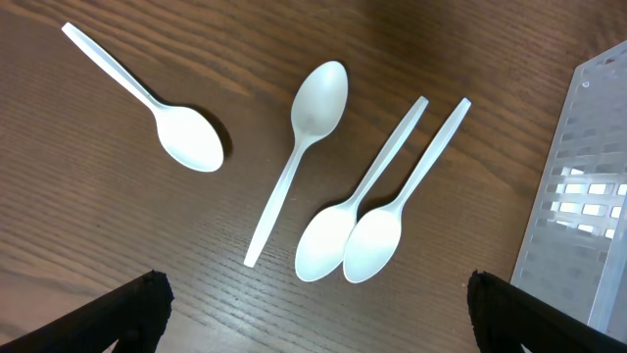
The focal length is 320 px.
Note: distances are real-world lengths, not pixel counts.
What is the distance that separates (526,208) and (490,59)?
0.123m

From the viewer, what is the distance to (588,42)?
0.254 metres

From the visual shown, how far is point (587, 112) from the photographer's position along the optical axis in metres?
0.228

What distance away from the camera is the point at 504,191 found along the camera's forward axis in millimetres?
252

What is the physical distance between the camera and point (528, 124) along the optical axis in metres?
0.253

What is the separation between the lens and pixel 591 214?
193 mm

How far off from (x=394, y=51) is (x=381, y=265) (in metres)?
0.167

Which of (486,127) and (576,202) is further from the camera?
(486,127)

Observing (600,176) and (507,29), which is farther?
(507,29)

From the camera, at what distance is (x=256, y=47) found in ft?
0.817

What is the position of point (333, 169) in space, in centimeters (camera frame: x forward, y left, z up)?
(24.9, -1.4, 0.6)

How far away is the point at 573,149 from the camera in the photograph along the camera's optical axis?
0.750 ft

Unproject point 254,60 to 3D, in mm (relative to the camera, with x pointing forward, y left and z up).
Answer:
(249, 48, 91)

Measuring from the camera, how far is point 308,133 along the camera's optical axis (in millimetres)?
240

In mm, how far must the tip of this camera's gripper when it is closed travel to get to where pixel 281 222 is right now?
155

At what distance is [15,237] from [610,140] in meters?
0.426

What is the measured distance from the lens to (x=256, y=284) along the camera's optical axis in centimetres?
24.8

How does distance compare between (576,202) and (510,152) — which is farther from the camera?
(510,152)

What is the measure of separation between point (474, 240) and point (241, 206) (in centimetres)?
18.6

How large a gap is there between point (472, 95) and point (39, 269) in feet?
1.200

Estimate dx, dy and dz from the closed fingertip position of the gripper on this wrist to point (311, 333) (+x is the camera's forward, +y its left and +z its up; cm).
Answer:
(15.3, 0.3, -8.9)

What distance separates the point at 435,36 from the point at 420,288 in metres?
0.200

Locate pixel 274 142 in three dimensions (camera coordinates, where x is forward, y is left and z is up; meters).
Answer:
(0.249, 0.032, 0.027)

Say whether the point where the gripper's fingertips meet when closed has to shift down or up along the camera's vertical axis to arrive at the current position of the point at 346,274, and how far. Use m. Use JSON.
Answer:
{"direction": "down", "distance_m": 0.037}

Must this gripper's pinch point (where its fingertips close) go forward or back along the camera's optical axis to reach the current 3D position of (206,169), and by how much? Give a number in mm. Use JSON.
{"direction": "forward", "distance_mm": 139}
